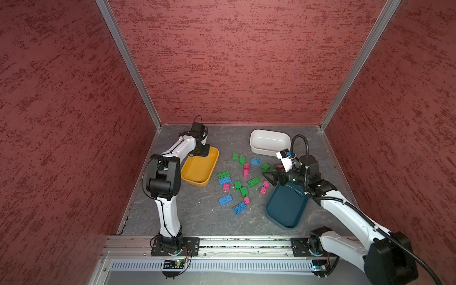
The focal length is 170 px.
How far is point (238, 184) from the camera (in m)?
0.919
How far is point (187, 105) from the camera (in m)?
1.153
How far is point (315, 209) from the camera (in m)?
0.873
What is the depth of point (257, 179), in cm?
95.4
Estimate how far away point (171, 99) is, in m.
1.115
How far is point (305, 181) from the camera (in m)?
0.627
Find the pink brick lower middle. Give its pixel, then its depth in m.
(246, 170), 0.976 m
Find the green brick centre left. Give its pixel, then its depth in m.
(237, 184), 0.918 m
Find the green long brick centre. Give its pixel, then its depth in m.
(255, 180), 0.946 m
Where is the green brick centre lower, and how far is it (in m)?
(244, 193), 0.888 m
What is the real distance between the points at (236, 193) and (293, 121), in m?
0.697
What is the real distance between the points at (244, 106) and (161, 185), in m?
0.779
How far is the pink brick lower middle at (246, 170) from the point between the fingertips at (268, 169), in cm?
19.2
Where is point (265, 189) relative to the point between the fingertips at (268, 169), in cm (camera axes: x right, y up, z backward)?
0.7, -12.3, -9.6
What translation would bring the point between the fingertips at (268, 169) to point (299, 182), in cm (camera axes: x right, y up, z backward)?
10.1, -3.0, 12.7
